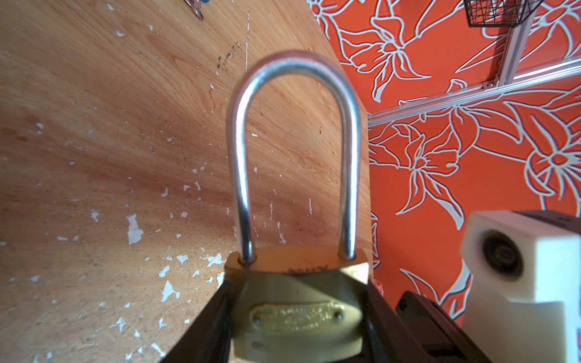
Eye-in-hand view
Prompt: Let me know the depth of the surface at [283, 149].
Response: 31.5 centimeters.

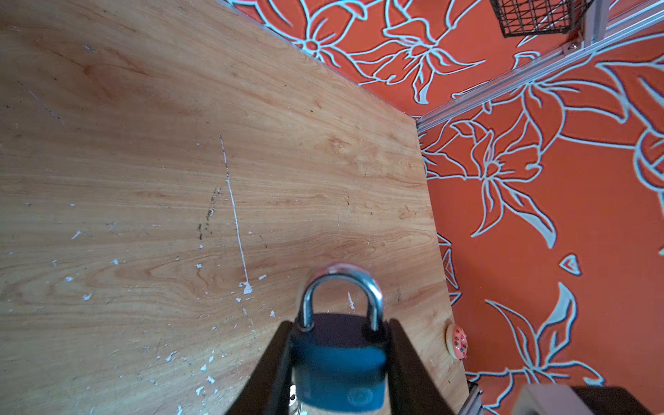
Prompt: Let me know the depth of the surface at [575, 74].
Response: 52.9 centimeters.

